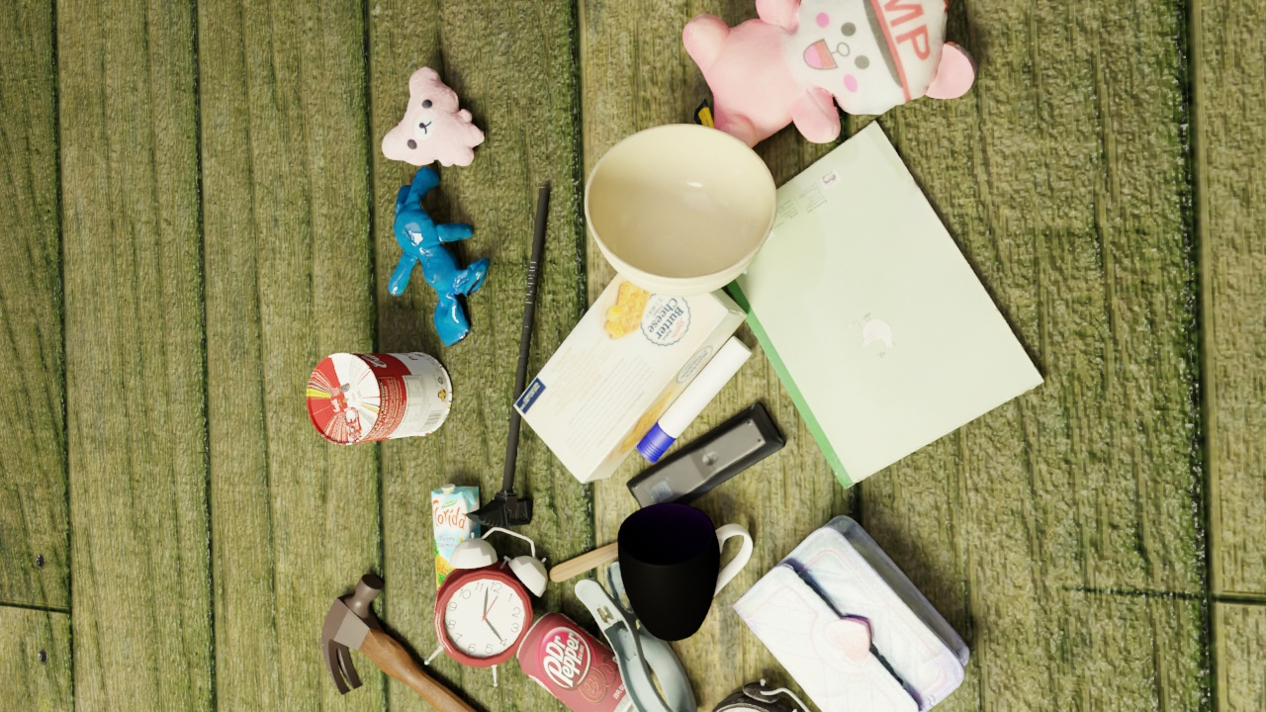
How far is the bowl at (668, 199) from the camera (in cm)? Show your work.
Edges: (584, 207), (775, 207)
Real size ≈ 15.6 cm
Size in the image = 775 - 584 = 191 px
Focal length ≈ 910 px
Distance from the camera = focal length · real size / size in the image = 910 · 15.6 / 191 = 74.3 cm
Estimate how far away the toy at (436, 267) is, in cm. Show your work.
Edges: (421, 167), (451, 345)
Real size ≈ 17.8 cm
Size in the image = √((451 - 421)² + (345 - 167)²) = 181 px
Distance from the camera = focal length · real size / size in the image = 910 · 17.8 / 181 = 89.5 cm
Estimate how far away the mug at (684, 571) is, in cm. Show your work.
Edges: (677, 503), (677, 641)
Real size ≈ 12.0 cm
Size in the image = 641 - 503 = 138 px
Distance from the camera = focal length · real size / size in the image = 910 · 12.0 / 138 = 79.1 cm
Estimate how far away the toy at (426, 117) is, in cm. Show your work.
Edges: (434, 70), (394, 160)
Real size ≈ 9.9 cm
Size in the image = √((434 - 394)² + (160 - 70)²) = 98 px
Distance from the camera = focal length · real size / size in the image = 910 · 9.9 / 98 = 91.9 cm
